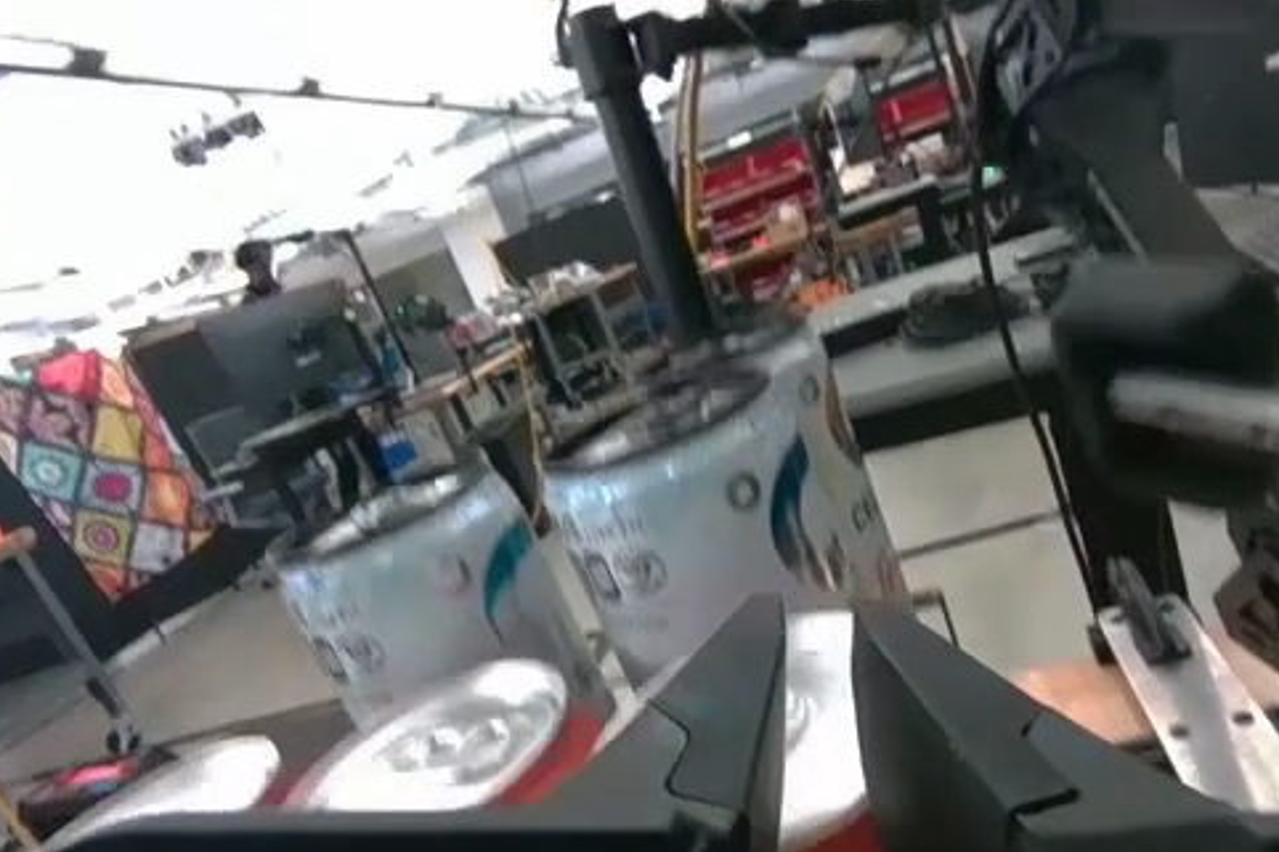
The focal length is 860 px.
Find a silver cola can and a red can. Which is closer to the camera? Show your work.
Silver cola can: at (423, 593), depth ≈ 18.4 cm
Red can: at (471, 749), depth ≈ 15.2 cm
Depths: 15.2 < 18.4
Closer: red can
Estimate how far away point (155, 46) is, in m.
2.983
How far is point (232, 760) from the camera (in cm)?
18.7
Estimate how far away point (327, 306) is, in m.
3.499
